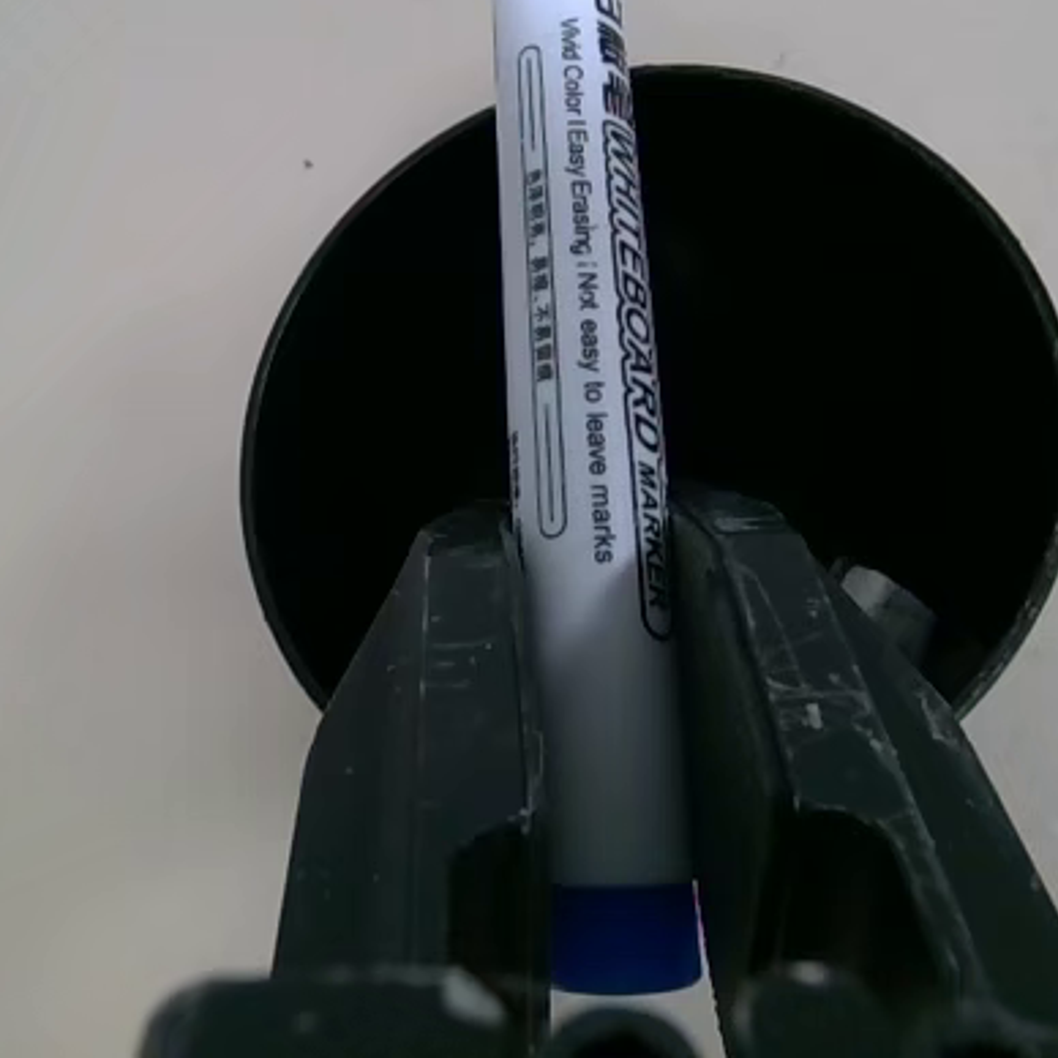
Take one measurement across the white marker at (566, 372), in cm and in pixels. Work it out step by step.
Physical size ≈ 1.3 cm
Edges: (505, 377), (654, 366)
Size in pixels = √((654 - 505)² + (377 - 366)²) = 149 px
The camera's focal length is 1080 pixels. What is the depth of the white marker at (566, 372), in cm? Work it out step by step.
Depth = focal length · physical size / size in pixels = 1080 · 1.3 / 149 = 9.4 cm
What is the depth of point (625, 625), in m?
0.086
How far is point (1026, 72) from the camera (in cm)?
23.1
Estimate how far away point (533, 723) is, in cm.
6.5
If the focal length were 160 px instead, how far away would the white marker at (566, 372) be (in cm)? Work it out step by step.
Depth = focal length · physical size / size in pixels = 160 · 1.3 / 149 = 1.4 cm
